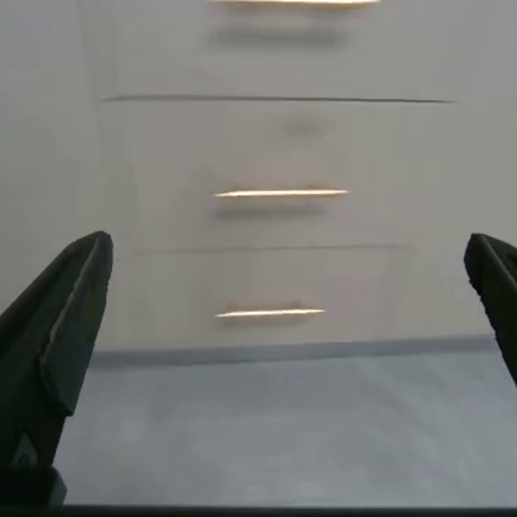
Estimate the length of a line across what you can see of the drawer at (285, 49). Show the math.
Real size ≈ 44.7 cm
Opposite edges: (85, 49), (471, 49)
Size in the image = 471 − 85 = 386 px
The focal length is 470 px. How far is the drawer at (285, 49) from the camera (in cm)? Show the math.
Depth = focal length × real size / size in the image = 470 × 44.7 / 386 = 54.4 cm
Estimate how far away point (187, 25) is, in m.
0.503
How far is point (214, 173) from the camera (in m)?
0.628
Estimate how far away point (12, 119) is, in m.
0.547
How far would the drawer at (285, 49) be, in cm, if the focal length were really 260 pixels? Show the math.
Depth = focal length × real size / size in the image = 260 × 44.7 / 386 = 30.1 cm
